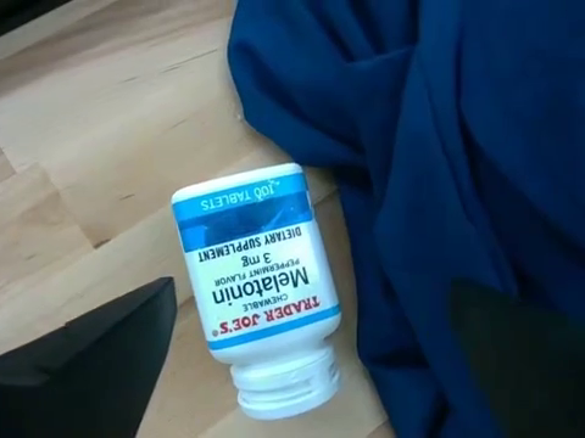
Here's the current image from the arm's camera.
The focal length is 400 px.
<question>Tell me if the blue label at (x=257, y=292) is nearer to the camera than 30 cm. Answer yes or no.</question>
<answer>Yes</answer>
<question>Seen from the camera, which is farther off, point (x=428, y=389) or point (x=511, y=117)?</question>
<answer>Point (x=428, y=389)</answer>
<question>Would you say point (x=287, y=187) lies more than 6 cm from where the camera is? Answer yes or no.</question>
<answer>Yes</answer>
